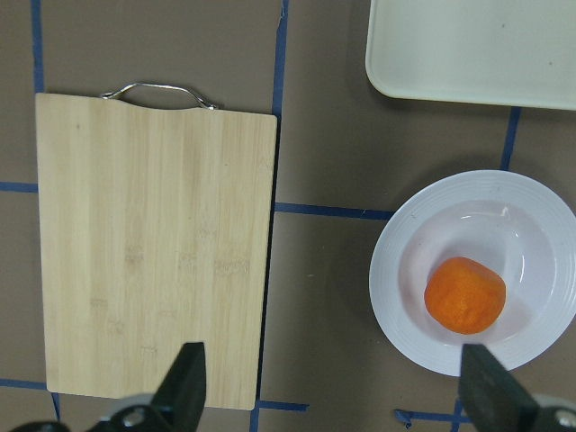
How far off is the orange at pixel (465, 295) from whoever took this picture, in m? 0.397 meters
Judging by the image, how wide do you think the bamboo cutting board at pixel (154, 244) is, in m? 0.242 meters
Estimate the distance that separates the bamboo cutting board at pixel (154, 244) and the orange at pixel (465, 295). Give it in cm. 31.9 centimeters
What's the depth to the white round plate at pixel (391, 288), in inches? 17.2 inches
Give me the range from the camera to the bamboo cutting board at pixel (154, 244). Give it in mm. 447 millimeters
